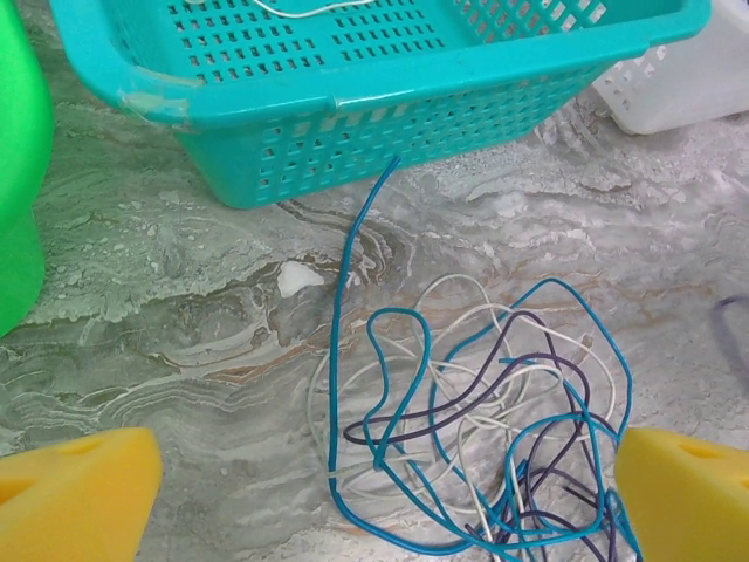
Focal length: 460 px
[request] The gripper must shift which way to line up with the teal basket at pixel x=284, y=108, left or right?
[reply] Left.
[request] Say the depth of the teal basket at pixel x=284, y=108. Answer in centimeters. Round it. Spell it out.
[reply] Thirteen centimetres.
[request] The white basket at pixel x=693, y=81: how far in front of the fingers, along the direction the hand points? Answer in centimeters. Round it. Spell it out.
[reply] Twenty-one centimetres.
[request] how far left right up down to get on the white basket at pixel x=693, y=81
Answer in centimeters. Round it. Spell it out.
[reply] Right: seventeen centimetres / up: six centimetres.
[request] From the wrist camera view, how far is the green basket at pixel x=27, y=120 from the fingertips? Answer in centimeters. Round it. Spell it out.
[reply] Twelve centimetres.
